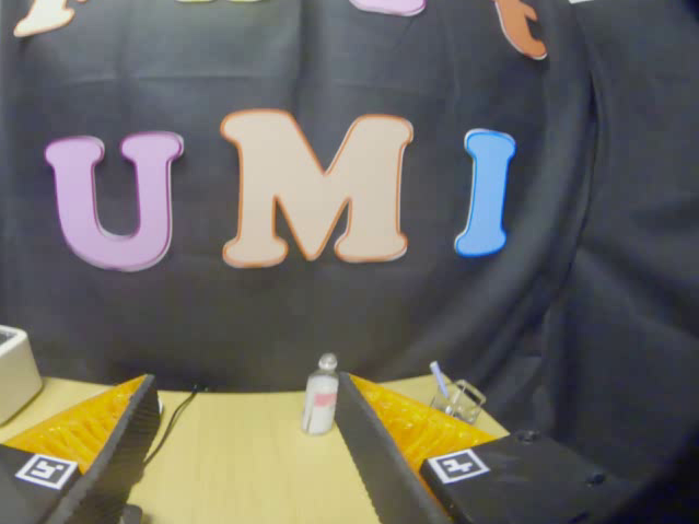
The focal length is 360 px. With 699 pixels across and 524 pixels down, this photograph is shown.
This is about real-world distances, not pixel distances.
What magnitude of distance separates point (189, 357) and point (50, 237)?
16.82 inches

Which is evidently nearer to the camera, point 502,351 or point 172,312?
point 172,312

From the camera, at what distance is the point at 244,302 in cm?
68.2

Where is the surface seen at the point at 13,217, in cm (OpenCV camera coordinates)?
(-70.0, -9.8, 48.2)

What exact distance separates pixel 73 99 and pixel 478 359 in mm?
1175

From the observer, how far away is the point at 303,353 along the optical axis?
2.470ft

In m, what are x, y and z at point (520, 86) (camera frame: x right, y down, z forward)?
(0.499, -0.490, 0.748)

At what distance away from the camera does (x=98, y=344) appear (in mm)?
615

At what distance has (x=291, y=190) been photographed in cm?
63.9

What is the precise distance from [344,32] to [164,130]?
17.59 inches

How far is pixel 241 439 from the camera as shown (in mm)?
543

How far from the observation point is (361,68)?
622 mm

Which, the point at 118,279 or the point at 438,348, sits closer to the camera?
the point at 118,279

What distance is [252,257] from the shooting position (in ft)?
2.147

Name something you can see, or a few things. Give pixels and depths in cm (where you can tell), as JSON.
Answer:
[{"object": "wooden table", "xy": [244, 489], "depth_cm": 41.6}, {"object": "black cable", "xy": [170, 424]}, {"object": "small bottle", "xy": [321, 395], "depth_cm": 55.5}, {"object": "wire holder", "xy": [461, 397]}]

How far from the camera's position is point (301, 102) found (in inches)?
23.92

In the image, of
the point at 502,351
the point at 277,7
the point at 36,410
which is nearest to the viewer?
the point at 36,410

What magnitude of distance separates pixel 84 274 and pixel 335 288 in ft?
1.744
